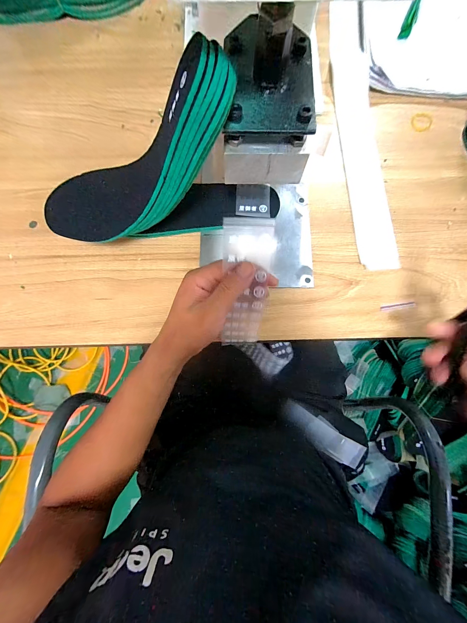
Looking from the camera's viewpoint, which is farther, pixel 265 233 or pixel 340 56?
pixel 340 56

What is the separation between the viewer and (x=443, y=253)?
0.32m

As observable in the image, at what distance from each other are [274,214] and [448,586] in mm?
518

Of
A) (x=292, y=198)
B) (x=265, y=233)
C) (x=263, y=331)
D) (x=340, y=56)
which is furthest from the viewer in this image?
(x=340, y=56)

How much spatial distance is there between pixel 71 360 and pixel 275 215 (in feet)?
3.65

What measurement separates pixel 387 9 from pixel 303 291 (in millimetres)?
505

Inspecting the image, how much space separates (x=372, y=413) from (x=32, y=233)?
3.253ft

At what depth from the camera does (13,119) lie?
13.97 inches

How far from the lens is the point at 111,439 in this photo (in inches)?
10.07

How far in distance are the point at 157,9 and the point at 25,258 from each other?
454 millimetres

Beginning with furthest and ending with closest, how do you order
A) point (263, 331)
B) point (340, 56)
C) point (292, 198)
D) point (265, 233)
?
point (340, 56)
point (292, 198)
point (263, 331)
point (265, 233)

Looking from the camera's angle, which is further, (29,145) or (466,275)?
(29,145)

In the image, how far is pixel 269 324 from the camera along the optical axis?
298 millimetres

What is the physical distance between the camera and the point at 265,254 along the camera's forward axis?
0.21 m

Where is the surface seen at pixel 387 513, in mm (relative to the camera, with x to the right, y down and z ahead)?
(534, 698, 846)

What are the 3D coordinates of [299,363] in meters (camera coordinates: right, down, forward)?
(0.140, 0.109, 0.515)

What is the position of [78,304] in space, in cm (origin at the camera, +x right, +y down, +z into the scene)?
(-19.1, -0.8, 30.2)

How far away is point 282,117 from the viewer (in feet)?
0.67

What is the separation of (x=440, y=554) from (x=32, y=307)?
61.5 cm

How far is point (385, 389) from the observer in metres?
0.81

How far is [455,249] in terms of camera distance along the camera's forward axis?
0.32 meters

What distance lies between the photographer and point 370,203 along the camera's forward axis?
1.076 ft

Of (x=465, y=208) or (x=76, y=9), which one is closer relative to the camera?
(x=465, y=208)
